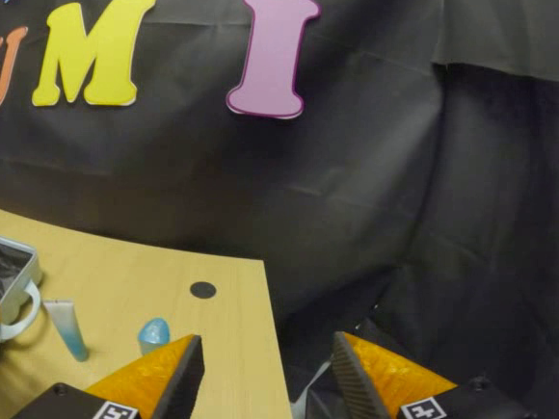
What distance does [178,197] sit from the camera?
75.0cm

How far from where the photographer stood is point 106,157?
68.0cm

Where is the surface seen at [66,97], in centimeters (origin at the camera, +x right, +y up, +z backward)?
(-52.0, 32.7, -61.0)

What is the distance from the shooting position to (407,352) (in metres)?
0.885

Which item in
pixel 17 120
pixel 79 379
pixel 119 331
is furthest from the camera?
pixel 17 120

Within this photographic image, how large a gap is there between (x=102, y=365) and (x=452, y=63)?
1.079m

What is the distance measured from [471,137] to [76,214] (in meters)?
1.074

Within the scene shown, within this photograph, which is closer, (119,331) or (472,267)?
(119,331)

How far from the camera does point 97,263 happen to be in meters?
0.656

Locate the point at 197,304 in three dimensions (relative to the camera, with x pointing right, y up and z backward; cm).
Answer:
(-17.0, -22.3, -61.5)

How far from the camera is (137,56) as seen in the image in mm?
593

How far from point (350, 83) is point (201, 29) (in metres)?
0.371

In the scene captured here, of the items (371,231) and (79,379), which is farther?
(371,231)

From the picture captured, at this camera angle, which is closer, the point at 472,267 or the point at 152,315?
the point at 152,315

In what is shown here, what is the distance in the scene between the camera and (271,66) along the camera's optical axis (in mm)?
628

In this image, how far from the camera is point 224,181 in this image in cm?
74.6

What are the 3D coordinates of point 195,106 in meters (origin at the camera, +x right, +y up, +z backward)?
(-0.181, 0.260, -0.647)

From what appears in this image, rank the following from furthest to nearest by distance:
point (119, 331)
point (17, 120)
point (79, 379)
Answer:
point (17, 120), point (119, 331), point (79, 379)

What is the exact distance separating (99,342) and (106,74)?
2.136 ft

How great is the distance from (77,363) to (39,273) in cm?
27.4

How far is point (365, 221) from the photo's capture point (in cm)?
85.2

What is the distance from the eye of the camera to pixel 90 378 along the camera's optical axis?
13.88 inches

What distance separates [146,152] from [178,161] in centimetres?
8.0
